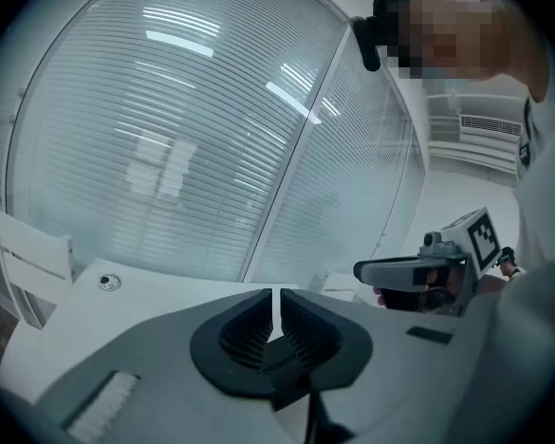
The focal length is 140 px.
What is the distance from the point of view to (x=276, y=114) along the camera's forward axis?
424mm

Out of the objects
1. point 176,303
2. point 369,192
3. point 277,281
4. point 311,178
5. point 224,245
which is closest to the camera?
point 176,303

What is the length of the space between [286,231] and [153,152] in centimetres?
54.0

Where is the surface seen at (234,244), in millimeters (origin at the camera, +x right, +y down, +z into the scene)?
(-156, 82, 507)

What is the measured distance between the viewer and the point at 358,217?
81.9cm

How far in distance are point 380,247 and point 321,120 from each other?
1164 millimetres

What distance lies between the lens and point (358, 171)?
2.302ft

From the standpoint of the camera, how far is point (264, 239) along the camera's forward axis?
1.760 feet

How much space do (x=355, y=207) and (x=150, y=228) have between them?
3.106ft

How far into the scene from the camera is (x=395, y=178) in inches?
37.89

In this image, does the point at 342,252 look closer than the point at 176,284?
No

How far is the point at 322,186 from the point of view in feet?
2.01

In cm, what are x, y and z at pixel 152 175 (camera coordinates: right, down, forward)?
(-35.0, -12.9, 31.3)

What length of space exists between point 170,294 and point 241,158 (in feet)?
1.49

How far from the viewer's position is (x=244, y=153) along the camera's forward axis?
424 mm

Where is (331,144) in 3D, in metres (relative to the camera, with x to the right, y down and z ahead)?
(0.242, -0.344, 0.571)

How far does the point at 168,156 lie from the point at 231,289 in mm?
466

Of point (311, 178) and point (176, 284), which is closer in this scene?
point (176, 284)

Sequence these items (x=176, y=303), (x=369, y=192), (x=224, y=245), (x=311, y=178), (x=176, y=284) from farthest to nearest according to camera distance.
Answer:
(x=369, y=192) > (x=311, y=178) > (x=224, y=245) > (x=176, y=284) > (x=176, y=303)

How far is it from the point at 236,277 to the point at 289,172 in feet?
1.50

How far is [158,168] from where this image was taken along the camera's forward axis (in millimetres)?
317

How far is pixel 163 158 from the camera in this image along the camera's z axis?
0.32m

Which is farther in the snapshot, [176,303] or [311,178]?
[311,178]
